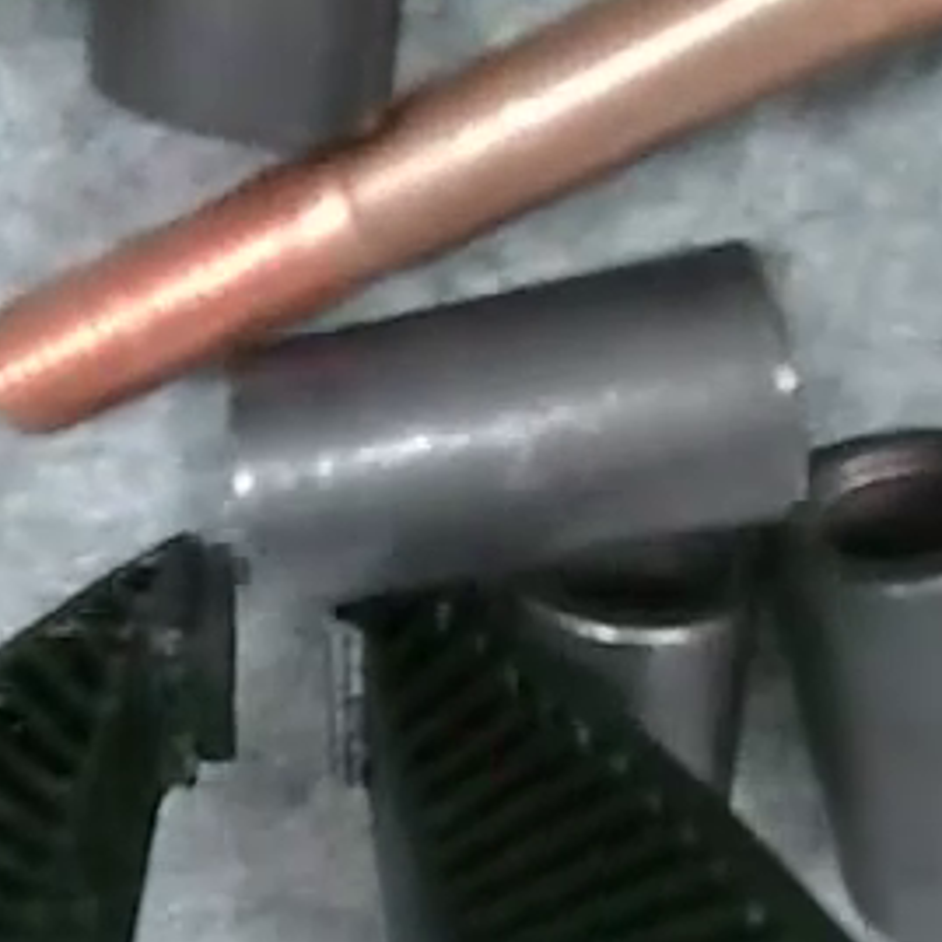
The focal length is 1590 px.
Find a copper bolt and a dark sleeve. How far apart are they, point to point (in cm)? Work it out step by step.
Copper bolt: pixel (618, 40), depth ≈ 9.0 cm
Dark sleeve: pixel (513, 428), depth ≈ 9.7 cm
Difference across the image ≈ 2.3 cm
Depth difference = 9.7 - 9.0 = 0.7 cm
Distance = sqrt(difference across the image^2 + depth difference^2) = sqrt(2.3^2 + 0.7^2) = 2.4 cm
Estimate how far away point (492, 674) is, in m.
0.11
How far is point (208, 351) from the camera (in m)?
0.10
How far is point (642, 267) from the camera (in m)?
0.10
